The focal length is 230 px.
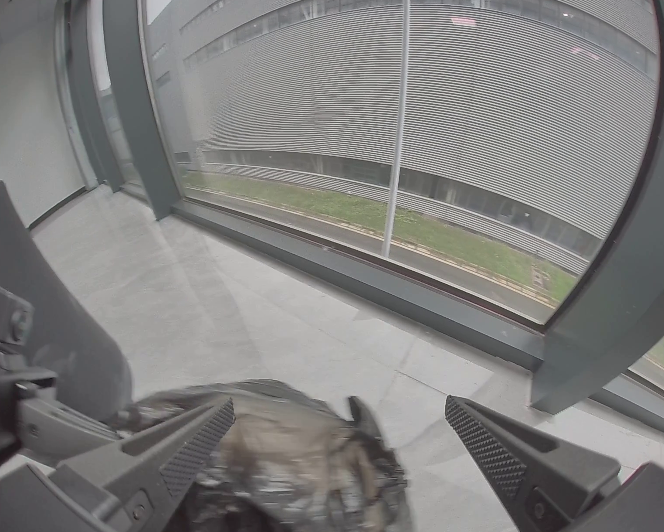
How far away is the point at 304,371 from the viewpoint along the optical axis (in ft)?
1.252

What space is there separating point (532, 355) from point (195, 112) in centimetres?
111.0

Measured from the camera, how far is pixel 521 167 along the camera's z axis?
0.277 metres

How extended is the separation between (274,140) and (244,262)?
1.114ft

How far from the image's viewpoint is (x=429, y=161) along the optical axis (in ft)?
1.195

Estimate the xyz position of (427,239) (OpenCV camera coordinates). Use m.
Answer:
(0.197, -0.057, 0.448)

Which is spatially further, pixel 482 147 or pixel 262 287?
pixel 262 287

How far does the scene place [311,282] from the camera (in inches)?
22.01

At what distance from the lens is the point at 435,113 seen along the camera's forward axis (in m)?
0.312

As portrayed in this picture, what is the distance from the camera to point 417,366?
14.89 inches

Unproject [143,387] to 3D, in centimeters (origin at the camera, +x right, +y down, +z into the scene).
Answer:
(-38.6, 23.5, 33.8)

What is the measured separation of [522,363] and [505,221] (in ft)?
0.912

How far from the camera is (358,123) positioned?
15.54 inches

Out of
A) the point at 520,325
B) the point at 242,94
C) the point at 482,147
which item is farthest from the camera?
the point at 242,94

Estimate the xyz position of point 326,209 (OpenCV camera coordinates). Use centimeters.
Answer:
(-1.5, -13.9, 55.8)

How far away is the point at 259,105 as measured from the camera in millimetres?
480

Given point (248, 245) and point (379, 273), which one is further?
point (248, 245)

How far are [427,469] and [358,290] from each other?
0.371 meters

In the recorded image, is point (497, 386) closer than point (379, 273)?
Yes

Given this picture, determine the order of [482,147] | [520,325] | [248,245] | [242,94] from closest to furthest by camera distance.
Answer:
[482,147]
[520,325]
[242,94]
[248,245]

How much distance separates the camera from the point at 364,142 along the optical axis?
410 millimetres

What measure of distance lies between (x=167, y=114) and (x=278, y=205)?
675mm

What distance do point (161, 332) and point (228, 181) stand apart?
20.68 inches
